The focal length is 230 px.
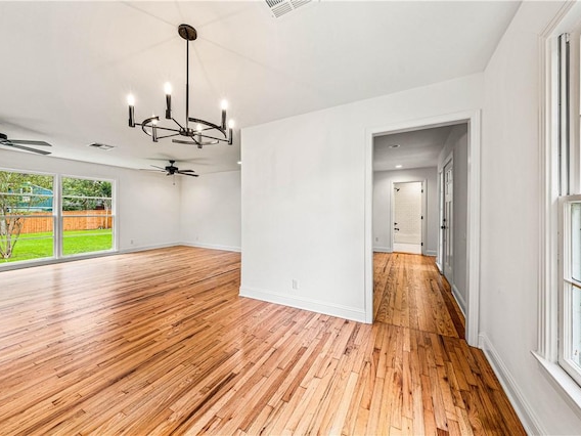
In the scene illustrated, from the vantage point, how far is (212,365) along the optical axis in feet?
6.37

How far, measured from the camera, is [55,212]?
18.8 ft

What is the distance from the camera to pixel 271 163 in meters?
3.33

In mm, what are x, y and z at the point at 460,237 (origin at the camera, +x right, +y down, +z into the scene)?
(2327, 273, 3224)

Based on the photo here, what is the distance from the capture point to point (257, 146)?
11.3 feet

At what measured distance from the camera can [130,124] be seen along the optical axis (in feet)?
5.80

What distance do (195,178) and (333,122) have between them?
6876mm

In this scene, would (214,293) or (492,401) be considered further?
(214,293)

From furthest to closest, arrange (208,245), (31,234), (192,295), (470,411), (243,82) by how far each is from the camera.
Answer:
(208,245)
(31,234)
(192,295)
(243,82)
(470,411)

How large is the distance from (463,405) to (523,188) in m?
1.47

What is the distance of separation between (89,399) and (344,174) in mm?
3003

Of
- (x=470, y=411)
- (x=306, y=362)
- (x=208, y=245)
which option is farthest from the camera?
(x=208, y=245)

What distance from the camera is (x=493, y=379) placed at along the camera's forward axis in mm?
1802

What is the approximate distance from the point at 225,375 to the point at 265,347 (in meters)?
0.48

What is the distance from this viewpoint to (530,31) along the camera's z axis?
4.59 feet

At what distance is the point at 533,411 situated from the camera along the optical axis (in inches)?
52.5

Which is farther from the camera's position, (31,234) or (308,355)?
(31,234)

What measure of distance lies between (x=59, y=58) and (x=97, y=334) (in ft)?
8.75

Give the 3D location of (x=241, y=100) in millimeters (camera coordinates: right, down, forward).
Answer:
(-583, -1396, 2743)

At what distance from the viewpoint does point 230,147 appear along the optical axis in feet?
16.4

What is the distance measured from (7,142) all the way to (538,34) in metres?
5.76

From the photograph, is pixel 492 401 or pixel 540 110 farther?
pixel 492 401

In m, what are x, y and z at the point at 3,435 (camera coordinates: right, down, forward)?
(-1.66, 1.26, 1.30)
